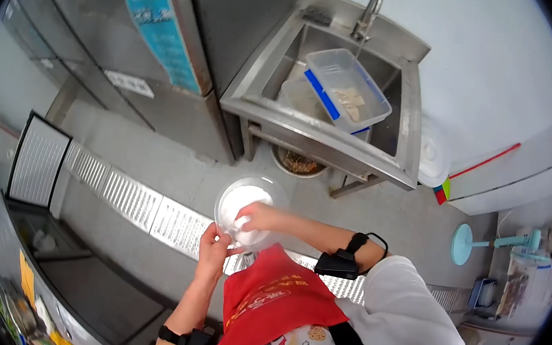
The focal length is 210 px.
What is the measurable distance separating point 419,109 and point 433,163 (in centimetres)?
60.3

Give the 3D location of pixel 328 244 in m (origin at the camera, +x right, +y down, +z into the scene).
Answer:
(0.097, 0.131, 0.351)

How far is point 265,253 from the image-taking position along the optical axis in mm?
809

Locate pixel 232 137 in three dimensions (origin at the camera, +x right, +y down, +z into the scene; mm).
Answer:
(-196, -161, 915)

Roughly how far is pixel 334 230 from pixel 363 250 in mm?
66

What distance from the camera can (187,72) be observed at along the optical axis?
423mm

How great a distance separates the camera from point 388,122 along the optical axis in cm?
88.0

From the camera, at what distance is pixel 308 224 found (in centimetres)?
36.7

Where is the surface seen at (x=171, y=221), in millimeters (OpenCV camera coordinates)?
(-719, 344, 1257)

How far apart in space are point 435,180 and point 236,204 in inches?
52.71

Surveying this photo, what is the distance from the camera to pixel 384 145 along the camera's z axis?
0.92 m

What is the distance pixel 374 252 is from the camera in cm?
31.5

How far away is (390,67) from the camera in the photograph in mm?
875

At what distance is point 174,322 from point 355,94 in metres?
0.98

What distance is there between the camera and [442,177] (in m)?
1.09

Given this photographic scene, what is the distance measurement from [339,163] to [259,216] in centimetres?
57.1

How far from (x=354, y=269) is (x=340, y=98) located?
0.68m

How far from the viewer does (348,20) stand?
0.82m
